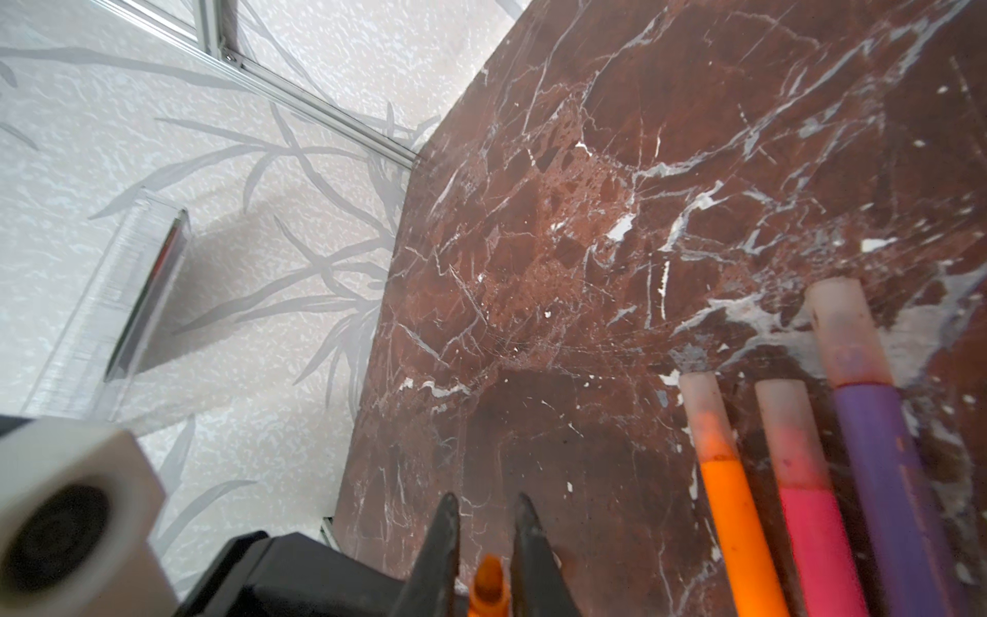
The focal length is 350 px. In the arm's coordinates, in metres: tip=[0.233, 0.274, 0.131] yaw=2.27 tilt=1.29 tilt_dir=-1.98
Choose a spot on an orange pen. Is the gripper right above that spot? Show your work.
Orange pen: at (759, 598)
Spot straight below the gripper: (476, 510)
Offset right in the image ≈ 0.013 m
Offset up in the image ≈ -0.023 m
Image right, in the arm's axes = (cos(yaw), sin(yaw)) = (cos(2.27), sin(2.27)) = (-0.644, 0.765)
Image up, in the arm's axes = (-sin(yaw), cos(yaw)) = (-0.765, -0.644)
Move = offset right · image right + offset up · image up = 0.013 · (-0.644, 0.765) + (-0.023) · (-0.765, -0.644) = (0.009, 0.025) m
Goal = tip + move = (0.233, 0.274) + (0.009, 0.025) = (0.242, 0.299) m
Distance to move = √(0.009² + 0.025²) = 0.027 m
Lined up (within 0.02 m)? 0.027 ≥ 0.02, so no
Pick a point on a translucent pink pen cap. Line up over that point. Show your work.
Translucent pink pen cap: at (855, 363)
Spot straight below the gripper: (476, 510)
Offset right in the image ≈ 0.068 m
Offset up in the image ≈ 0.041 m
Image right, in the arm's axes = (cos(yaw), sin(yaw)) = (cos(2.27), sin(2.27)) = (-0.644, 0.765)
Image up, in the arm's axes = (-sin(yaw), cos(yaw)) = (-0.765, -0.644)
Move = offset right · image right + offset up · image up = 0.068 · (-0.644, 0.765) + 0.041 · (-0.765, -0.644) = (-0.075, 0.026) m
Goal = tip + move = (0.233, 0.274) + (-0.075, 0.026) = (0.158, 0.300) m
Distance to move = √((-0.075)² + 0.026²) = 0.079 m
Lined up already (within 0.02 m)? 0.079 ≥ 0.02, so no
